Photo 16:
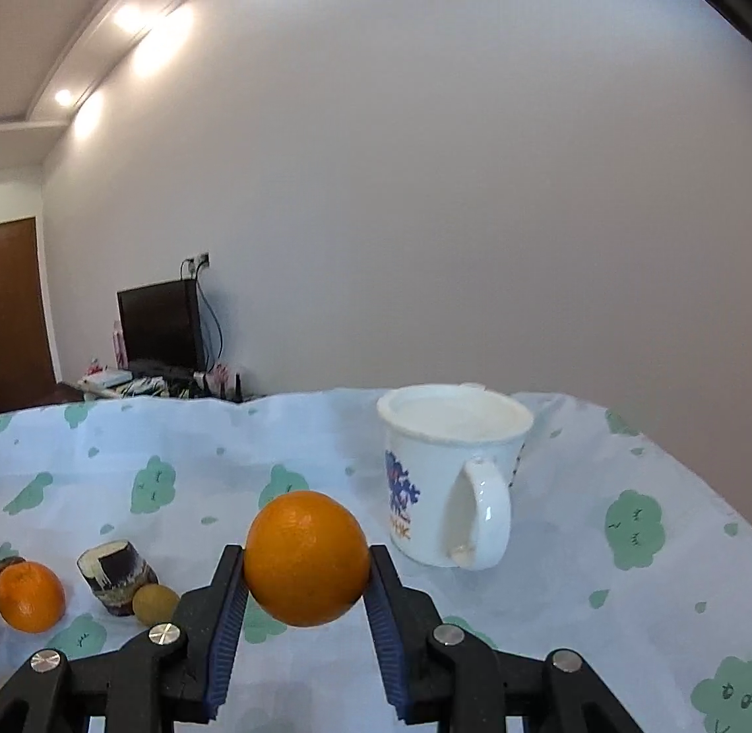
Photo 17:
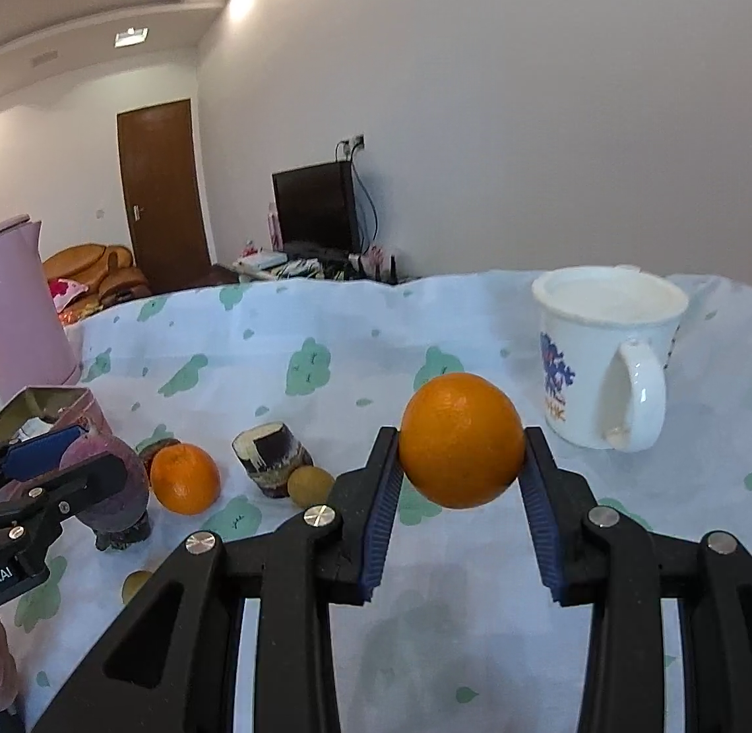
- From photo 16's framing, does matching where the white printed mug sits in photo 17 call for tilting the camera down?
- Yes.
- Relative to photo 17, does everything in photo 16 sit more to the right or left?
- Left.
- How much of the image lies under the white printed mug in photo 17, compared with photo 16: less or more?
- More.
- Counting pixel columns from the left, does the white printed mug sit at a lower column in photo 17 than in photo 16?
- No.
